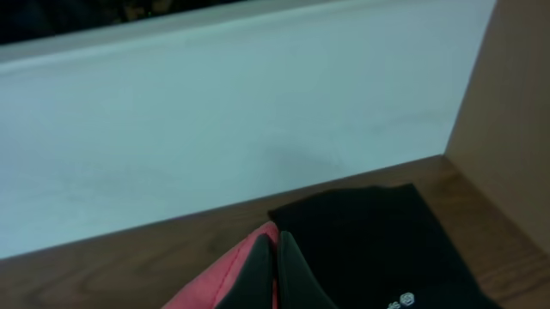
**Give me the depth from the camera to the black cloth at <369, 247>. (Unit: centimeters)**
Approx. 49.4 cm.

